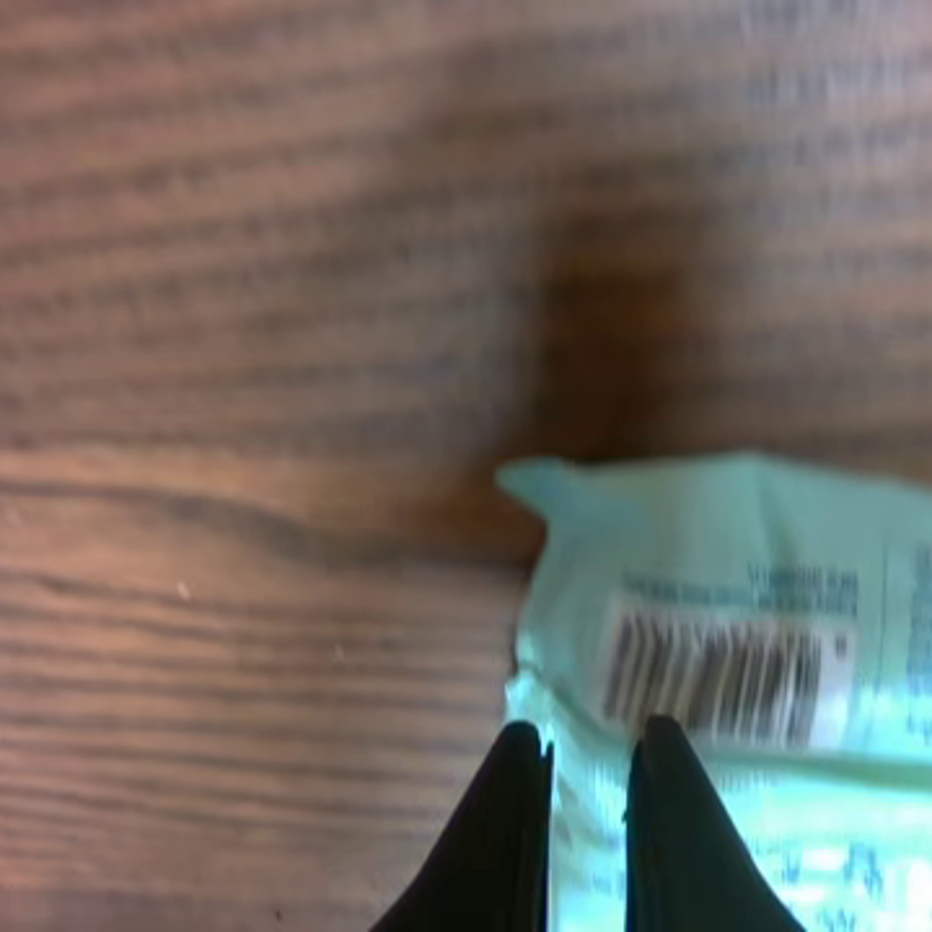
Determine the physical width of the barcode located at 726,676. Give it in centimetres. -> About 1.3 centimetres across.
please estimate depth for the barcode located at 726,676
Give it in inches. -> Looks like 3.8 inches.
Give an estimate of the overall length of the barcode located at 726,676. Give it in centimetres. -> I'd say 2.3 centimetres.
